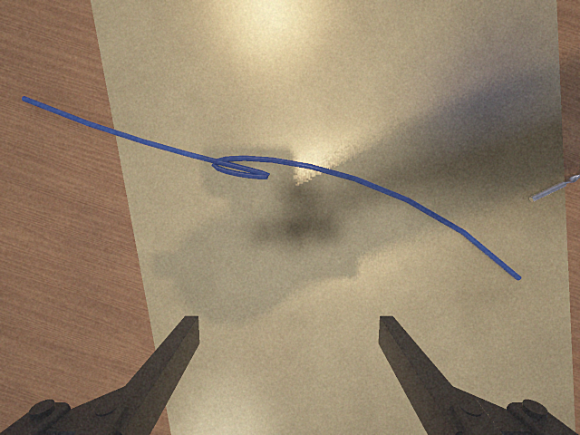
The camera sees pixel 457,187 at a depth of 8.6 inches.
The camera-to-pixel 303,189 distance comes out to 8.7 inches.
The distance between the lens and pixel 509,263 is 8.8 inches.
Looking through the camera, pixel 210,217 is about 8.9 inches away.
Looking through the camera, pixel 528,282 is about 8.8 inches away.
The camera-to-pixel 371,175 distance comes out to 8.6 inches.
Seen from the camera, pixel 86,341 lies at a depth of 9.5 inches.
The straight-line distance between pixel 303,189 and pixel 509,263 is 6.8 inches.
